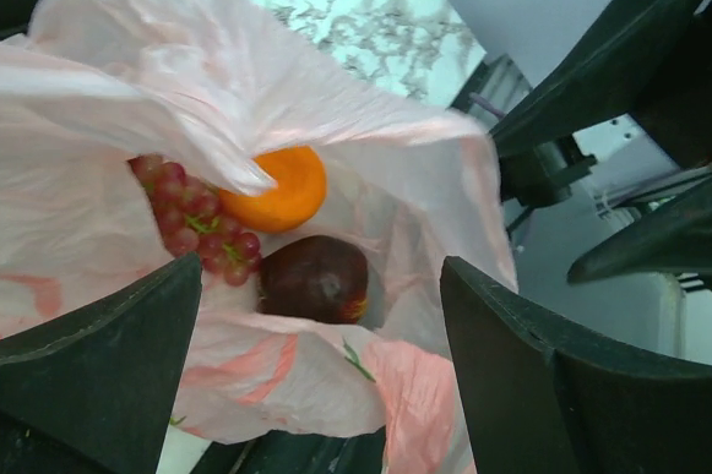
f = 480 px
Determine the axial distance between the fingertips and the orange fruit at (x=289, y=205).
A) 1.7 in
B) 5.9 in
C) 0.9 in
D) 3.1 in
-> B
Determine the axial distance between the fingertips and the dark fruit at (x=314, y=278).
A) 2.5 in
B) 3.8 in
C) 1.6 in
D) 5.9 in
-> B
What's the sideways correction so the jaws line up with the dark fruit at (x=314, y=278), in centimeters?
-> Left: 1.2 cm.
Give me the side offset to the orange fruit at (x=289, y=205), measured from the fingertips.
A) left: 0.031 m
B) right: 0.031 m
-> A
